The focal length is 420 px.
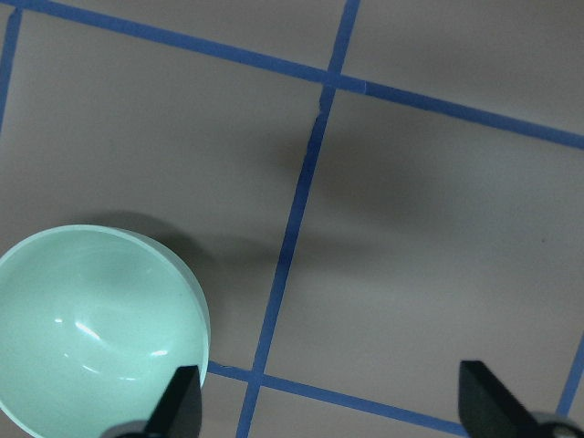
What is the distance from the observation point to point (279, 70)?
0.988 feet

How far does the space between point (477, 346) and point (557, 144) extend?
6.19 inches

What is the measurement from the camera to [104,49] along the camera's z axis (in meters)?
0.304

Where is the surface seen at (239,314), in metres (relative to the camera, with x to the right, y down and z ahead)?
(-0.042, 0.072, 0.324)

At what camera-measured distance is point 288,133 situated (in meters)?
0.306

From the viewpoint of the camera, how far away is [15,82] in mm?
309

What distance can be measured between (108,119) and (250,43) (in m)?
0.118

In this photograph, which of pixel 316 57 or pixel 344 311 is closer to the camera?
pixel 316 57

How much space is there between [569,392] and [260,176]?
286 mm

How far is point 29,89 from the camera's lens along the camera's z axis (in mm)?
309

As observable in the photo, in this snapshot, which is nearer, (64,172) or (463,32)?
(463,32)

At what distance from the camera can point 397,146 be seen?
30.3cm

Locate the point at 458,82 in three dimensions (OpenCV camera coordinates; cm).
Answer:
(11.5, -9.7, 29.7)

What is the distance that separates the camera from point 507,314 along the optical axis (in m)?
0.314

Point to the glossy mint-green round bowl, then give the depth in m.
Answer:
(96, 329), 0.319 m

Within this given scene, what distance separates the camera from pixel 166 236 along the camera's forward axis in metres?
0.319

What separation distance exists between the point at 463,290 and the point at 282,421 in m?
0.172
